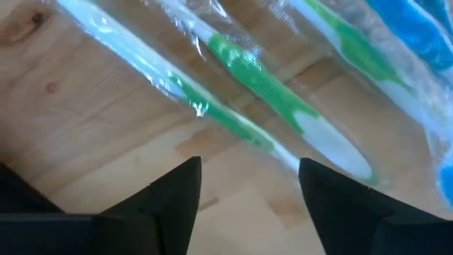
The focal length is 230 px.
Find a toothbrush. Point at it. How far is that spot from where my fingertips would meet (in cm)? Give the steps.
Where the fingertips would meet: pixel (249, 169), depth ≈ 11.0 cm
Toothbrush: pixel (302, 117), depth ≈ 11.6 cm
Ahead = object depth − fingertip depth = 11.6 − 11.0 = 0.6 cm
Right of the fingertips ≈ 2.8 cm
Down from the fingertips ≈ -2.5 cm
Total distance = √(ahead² + right² + down²) = √(0.6² + 2.8² + (-2.5)²) = 3.8 cm
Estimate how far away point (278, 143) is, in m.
0.124
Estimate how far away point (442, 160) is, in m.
0.136
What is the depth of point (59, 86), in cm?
10.5
